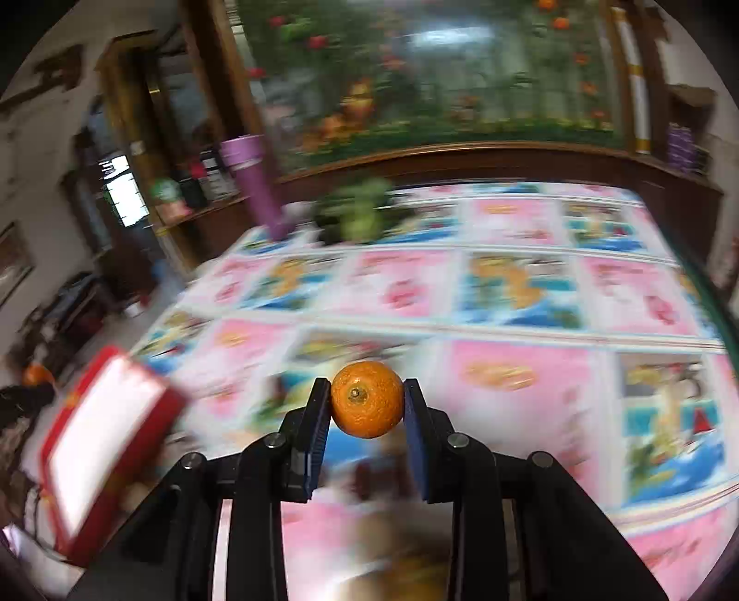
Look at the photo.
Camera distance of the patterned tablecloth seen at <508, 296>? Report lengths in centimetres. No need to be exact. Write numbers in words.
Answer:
twenty-five centimetres
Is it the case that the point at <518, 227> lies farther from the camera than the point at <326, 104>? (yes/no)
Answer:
no
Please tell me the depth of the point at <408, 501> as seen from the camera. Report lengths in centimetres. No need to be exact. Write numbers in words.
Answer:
fourteen centimetres
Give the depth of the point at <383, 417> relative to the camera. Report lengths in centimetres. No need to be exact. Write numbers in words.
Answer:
ten centimetres
